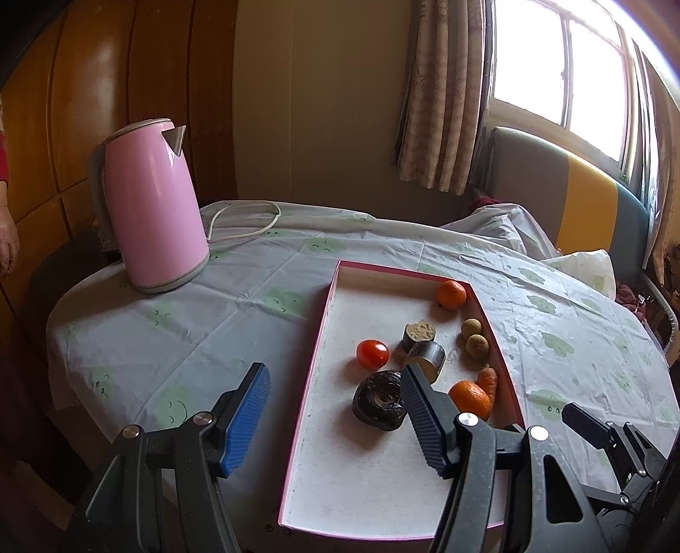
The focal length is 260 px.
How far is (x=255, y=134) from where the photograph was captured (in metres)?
1.338

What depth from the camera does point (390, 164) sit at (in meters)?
1.178

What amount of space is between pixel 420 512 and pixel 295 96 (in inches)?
64.26

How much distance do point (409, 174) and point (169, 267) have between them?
105.5cm

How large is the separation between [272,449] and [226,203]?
584 mm

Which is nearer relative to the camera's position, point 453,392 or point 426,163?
point 453,392

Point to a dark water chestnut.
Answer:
[378,402]

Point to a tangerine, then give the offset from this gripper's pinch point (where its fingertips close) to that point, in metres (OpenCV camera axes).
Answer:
(451, 295), offset (0.148, -0.037, 0.175)

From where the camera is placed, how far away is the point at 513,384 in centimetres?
19.4

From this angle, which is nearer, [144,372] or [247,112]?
[144,372]

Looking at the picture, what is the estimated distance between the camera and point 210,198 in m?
1.386

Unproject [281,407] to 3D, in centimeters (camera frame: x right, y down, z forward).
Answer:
(-4.5, 9.3, 20.5)

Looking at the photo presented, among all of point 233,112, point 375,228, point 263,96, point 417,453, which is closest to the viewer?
point 417,453

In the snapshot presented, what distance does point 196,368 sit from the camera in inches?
8.94

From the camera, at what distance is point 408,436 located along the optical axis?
0.186 metres

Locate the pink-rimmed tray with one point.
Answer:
[321,341]

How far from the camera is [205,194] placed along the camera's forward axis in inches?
52.50

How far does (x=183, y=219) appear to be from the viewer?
0.307 m

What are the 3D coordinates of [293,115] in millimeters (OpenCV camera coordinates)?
(-232, -1014, 1202)

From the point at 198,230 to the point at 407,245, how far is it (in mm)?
347

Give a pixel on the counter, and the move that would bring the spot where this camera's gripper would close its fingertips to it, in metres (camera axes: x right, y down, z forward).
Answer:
(179, 332), offset (-0.179, 0.006, 0.132)
